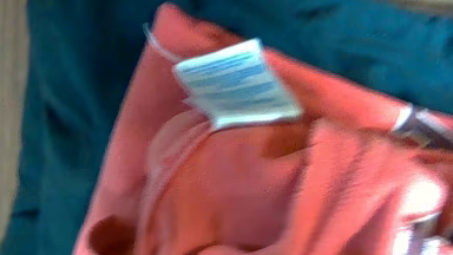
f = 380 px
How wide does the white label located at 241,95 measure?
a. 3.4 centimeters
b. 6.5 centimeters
a.
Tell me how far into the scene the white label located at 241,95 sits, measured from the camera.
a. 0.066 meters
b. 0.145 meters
b.
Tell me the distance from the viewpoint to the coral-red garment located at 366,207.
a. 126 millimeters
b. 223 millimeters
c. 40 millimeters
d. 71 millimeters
a.
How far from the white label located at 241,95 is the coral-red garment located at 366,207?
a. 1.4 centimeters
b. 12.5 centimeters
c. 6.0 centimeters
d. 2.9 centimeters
c.
